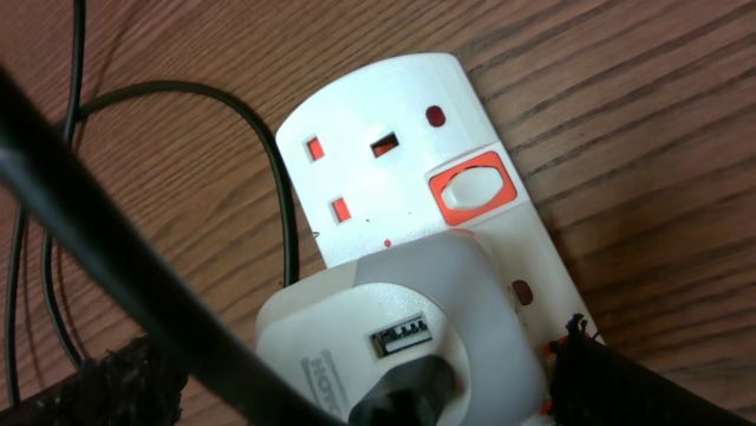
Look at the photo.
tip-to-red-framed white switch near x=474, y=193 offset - 28 millimetres to the right, 30 millimetres up and 31 millimetres forward.
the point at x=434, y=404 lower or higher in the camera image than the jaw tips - Lower.
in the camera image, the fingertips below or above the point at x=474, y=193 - Below.
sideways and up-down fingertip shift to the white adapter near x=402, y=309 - 6 millimetres to the right and 19 millimetres up.
